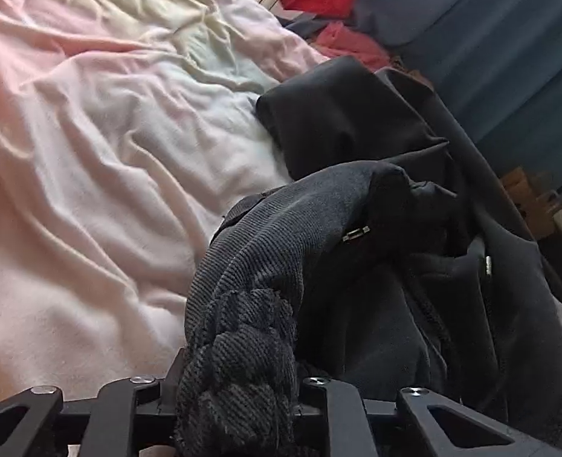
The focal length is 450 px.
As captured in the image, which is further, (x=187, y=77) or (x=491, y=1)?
(x=491, y=1)

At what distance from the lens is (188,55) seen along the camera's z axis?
1.379 feet

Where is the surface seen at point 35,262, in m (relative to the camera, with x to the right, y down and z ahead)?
(-0.101, 0.013, 0.167)

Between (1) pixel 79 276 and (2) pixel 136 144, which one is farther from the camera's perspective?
(2) pixel 136 144

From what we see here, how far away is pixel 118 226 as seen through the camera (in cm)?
22.2

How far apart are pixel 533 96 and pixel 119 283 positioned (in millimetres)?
2003

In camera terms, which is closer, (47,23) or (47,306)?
(47,306)

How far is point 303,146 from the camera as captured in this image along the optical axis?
0.428m

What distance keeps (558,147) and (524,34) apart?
587 millimetres

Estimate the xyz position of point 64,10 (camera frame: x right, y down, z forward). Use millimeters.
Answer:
(-175, -187, 315)

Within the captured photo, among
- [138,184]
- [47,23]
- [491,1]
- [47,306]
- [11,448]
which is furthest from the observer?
[491,1]

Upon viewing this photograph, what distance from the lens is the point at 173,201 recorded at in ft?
0.872

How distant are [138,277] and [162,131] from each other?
12.8 cm

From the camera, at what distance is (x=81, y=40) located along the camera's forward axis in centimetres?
29.0

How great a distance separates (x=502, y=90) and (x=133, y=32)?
1.753 metres

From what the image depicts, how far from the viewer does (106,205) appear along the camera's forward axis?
8.89 inches

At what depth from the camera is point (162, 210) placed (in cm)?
25.4

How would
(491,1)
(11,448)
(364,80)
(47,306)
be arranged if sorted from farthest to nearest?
(491,1) > (364,80) > (47,306) > (11,448)

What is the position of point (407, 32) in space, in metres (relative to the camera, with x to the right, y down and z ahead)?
(0.494, -0.742, 1.559)

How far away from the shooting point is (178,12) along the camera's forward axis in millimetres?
446

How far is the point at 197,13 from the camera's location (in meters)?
0.473

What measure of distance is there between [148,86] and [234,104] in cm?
12.1

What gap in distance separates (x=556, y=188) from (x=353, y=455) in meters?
2.349
